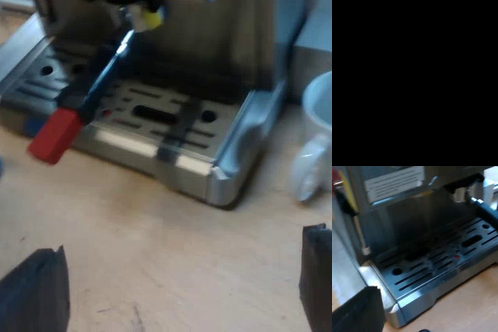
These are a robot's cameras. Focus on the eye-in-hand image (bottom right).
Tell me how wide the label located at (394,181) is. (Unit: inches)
1.0 inches

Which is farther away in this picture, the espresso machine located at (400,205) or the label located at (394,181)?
the espresso machine

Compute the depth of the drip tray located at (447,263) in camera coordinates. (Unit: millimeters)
424 millimeters

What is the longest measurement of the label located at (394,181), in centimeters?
7.0 centimeters

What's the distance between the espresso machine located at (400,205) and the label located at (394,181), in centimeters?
16.3 centimeters

